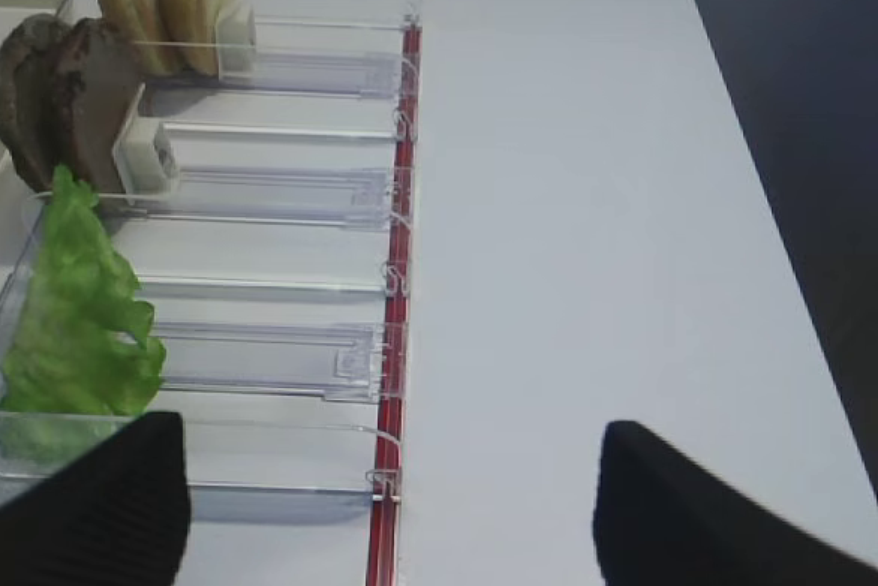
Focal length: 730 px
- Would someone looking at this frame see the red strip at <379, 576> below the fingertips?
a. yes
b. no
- a
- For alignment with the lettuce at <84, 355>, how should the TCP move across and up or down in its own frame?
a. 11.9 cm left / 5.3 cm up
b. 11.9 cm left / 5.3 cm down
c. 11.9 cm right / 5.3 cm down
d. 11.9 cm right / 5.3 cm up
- b
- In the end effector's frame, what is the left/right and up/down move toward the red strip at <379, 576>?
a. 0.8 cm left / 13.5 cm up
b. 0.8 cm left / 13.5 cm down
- b
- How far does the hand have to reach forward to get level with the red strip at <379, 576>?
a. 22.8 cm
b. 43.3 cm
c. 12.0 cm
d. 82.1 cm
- c
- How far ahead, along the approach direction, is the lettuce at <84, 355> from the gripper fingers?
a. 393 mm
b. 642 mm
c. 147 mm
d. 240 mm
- c
